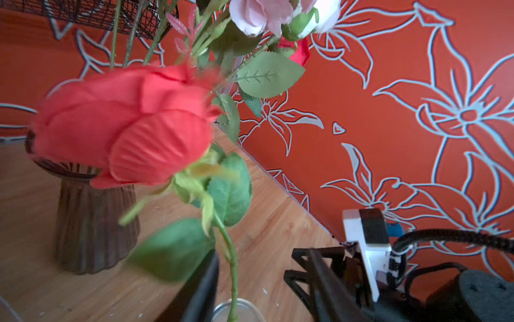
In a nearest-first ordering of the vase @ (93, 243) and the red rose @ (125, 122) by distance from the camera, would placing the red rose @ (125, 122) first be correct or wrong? correct
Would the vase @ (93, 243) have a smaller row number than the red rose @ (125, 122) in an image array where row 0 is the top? no
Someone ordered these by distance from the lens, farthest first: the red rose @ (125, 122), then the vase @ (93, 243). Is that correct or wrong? wrong
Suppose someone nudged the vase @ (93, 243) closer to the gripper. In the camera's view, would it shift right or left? right
